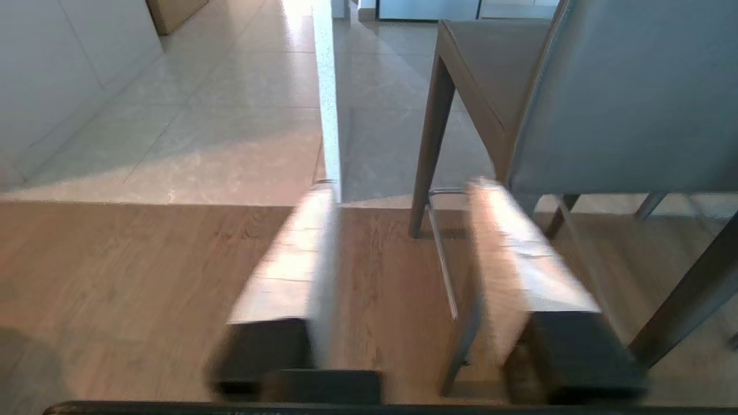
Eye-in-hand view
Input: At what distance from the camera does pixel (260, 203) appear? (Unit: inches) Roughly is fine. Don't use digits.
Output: Forty-four inches.
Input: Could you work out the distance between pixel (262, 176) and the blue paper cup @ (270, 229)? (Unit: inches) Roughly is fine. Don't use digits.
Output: Blue paper cup not visible.
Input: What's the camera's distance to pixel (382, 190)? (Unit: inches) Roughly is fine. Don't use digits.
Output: Forty-six inches.
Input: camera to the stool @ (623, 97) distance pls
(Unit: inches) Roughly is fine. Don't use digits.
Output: Twelve inches.
